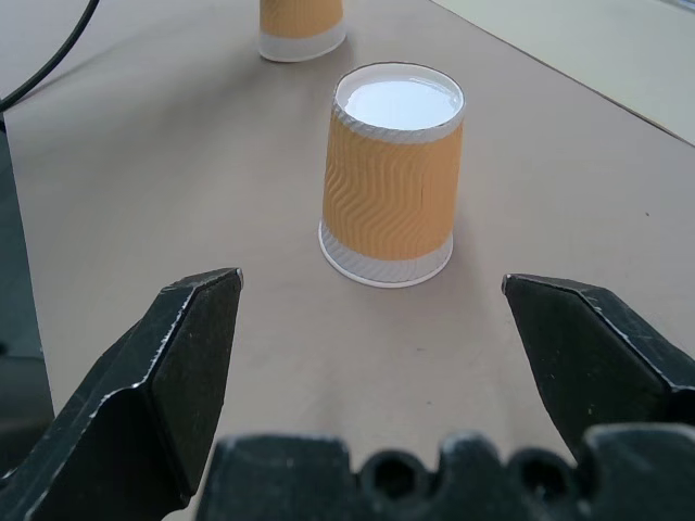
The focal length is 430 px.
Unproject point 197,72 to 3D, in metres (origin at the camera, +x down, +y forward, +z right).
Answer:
(-0.155, 0.359, -0.123)

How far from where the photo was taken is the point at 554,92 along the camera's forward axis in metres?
0.342

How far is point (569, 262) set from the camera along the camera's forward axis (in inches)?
9.02

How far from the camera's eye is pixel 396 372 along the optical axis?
0.624 ft

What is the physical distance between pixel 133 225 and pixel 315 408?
0.498 feet

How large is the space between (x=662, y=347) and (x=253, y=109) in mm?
310

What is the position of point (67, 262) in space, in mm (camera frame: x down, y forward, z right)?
(3, 229, -148)

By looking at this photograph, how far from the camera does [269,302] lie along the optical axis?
8.40 inches

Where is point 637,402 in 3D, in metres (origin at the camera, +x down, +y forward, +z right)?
(0.021, 0.062, 0.043)

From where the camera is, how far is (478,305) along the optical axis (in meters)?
0.213

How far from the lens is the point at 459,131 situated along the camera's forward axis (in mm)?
174

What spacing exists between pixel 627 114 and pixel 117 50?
1.408ft

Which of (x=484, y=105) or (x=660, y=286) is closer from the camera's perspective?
(x=660, y=286)

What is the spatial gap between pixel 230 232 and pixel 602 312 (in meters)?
0.203

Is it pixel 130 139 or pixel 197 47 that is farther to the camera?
pixel 197 47

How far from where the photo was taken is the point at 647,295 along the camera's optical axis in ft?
0.705

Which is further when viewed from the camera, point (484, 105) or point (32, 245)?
point (484, 105)

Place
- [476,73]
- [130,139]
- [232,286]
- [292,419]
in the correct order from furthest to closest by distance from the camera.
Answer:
[476,73]
[130,139]
[292,419]
[232,286]

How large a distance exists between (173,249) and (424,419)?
6.15 inches

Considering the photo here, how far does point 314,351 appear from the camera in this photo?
0.645ft

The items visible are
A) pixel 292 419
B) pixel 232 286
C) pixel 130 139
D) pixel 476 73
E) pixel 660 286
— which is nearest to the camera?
pixel 232 286

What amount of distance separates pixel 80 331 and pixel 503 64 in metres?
0.373

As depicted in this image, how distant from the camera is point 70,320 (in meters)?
0.206
